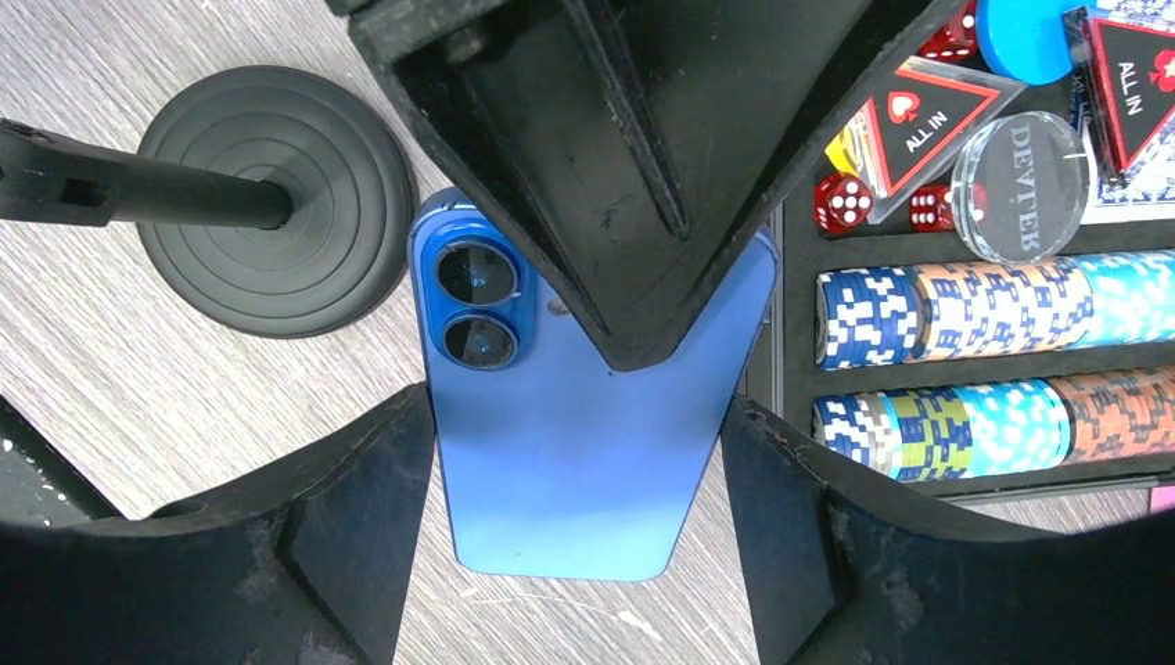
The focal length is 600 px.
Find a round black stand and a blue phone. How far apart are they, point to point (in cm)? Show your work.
Round black stand: pixel (262, 123), depth ≈ 23.7 cm
Blue phone: pixel (572, 439), depth ≈ 14.4 cm
Difference in the image plane ≈ 16.7 cm
Depth difference = 23.7 - 14.4 = 9.3 cm
Straight-line distance = sqrt(difference in the image plane^2 + depth difference^2) = sqrt(16.7^2 + 9.3^2) = 19.1 cm
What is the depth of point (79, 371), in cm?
26.0
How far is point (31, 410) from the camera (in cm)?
26.1
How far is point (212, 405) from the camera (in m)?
0.27
